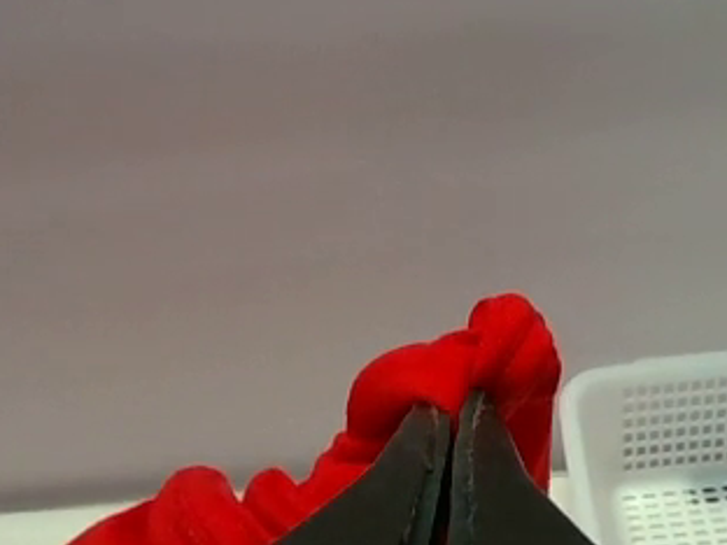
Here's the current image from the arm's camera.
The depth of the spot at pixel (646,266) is 0.596 m.
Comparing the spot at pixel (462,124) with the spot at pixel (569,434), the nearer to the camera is the spot at pixel (462,124).
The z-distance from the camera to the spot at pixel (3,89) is 0.530 m.
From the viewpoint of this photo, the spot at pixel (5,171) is 0.566 m away.
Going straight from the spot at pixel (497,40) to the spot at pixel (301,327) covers 0.247 m.
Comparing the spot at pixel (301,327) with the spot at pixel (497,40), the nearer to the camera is the spot at pixel (497,40).
